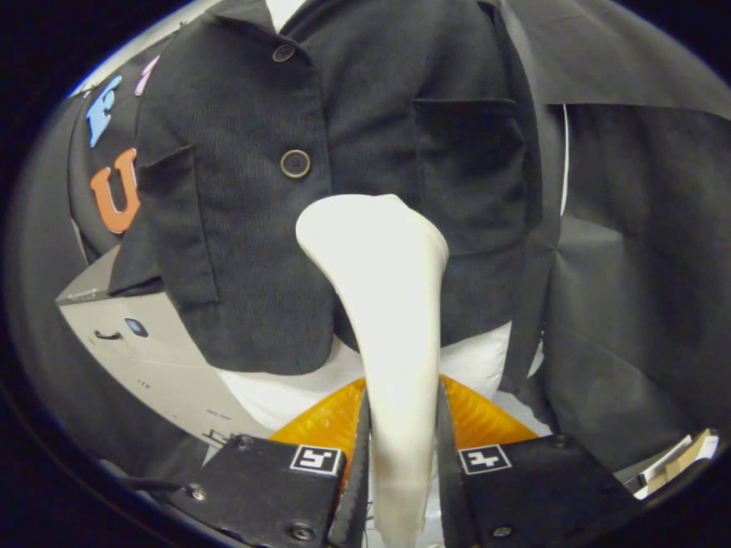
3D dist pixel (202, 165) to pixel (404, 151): 13 centimetres
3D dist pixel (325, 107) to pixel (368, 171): 6 centimetres
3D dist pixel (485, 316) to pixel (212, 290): 21 centimetres
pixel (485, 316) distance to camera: 19 centimetres
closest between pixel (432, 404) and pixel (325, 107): pixel (432, 404)
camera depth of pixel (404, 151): 15 centimetres
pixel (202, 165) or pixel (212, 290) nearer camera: pixel (202, 165)
